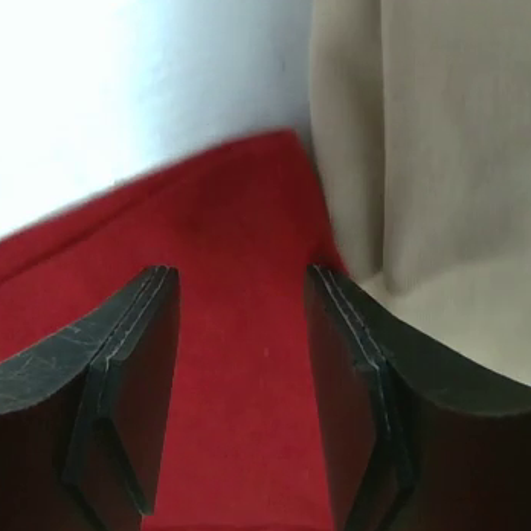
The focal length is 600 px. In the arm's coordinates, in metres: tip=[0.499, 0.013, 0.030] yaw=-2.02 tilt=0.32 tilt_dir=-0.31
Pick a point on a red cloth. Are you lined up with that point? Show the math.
Red cloth: pixel (237, 217)
Going straight down, the gripper lands at: (234, 235)
Gap right in the picture ≈ 0.001 m
Gap up in the picture ≈ 0.006 m
Picture right, in the arm's axes = (cos(yaw), sin(yaw)) = (cos(-2.02), sin(-2.02)) = (-0.434, -0.901)
Picture up, in the arm's axes = (-sin(yaw), cos(yaw)) = (0.901, -0.434)
Move = gap right × picture right + gap up × picture up = 0.001 × (-0.434, -0.901) + 0.006 × (0.901, -0.434) = (0.005, -0.004) m
Target = tip + move = (0.499, 0.013) + (0.005, -0.004) = (0.504, 0.009) m
Length of the move = √(0.005² + (-0.004)²) = 0.006 m
Lined up (within 0.02 m)? 0.006 < 0.02, so yes
